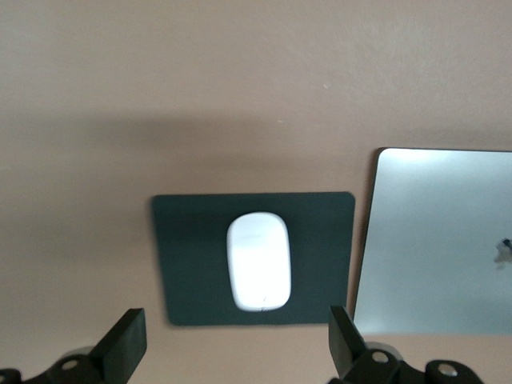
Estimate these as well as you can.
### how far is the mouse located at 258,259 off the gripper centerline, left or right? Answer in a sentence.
It's 0.010 metres to the right.

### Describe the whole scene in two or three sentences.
A white computer mouse rests on a dark rectangular mouse pad on a beige surface. To the right is a silver, laptop-like device with a dark mark near the edge of the frame. Two black gripper fingers reach in from the bottom.

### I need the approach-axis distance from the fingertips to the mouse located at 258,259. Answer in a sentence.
The mouse located at 258,259 is 0.150 metres ahead.

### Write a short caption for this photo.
Gripper above a desk with computer gear

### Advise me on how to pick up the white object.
Grip its long sides gently and lift straight up.

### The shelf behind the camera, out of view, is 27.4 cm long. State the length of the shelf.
27.4 cm

